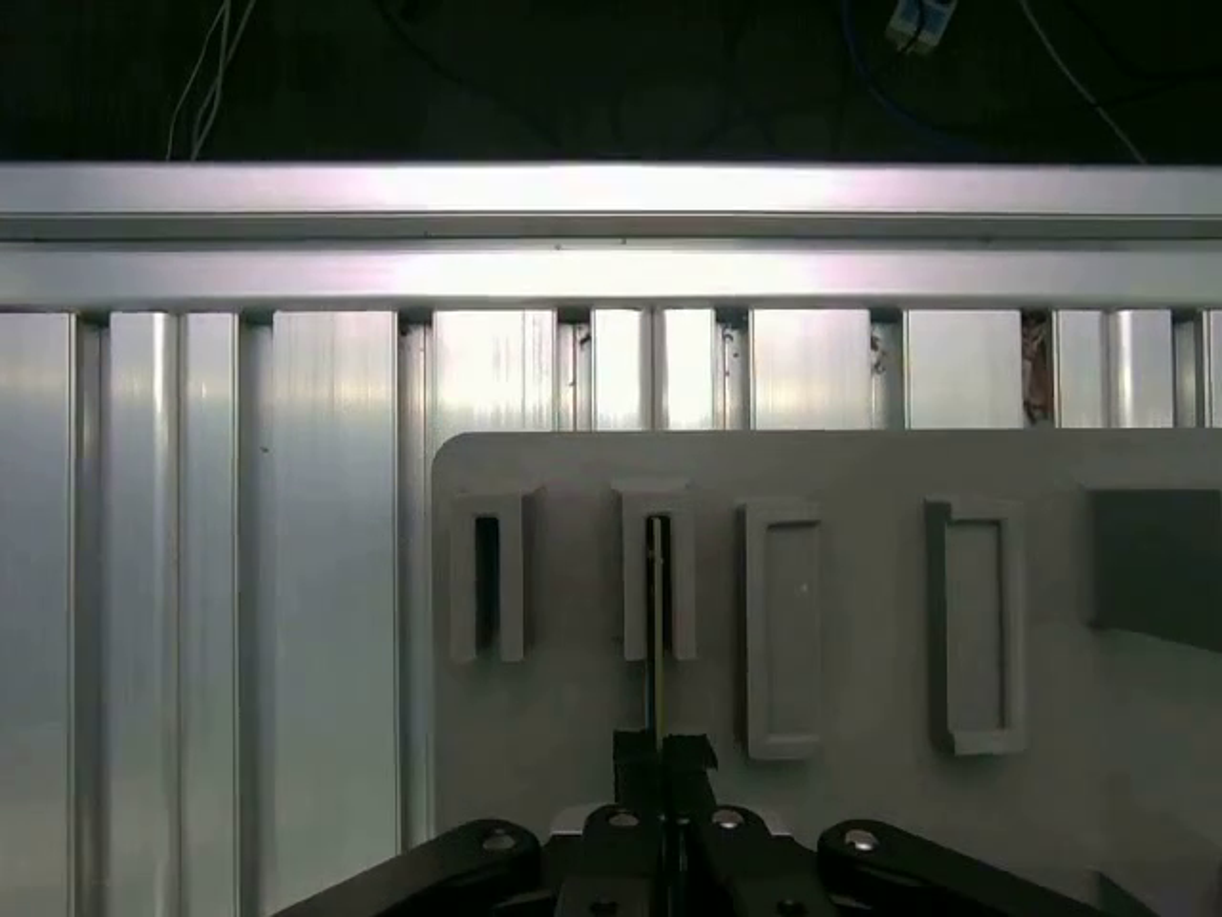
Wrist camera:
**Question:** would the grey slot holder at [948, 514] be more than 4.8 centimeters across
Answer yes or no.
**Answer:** no

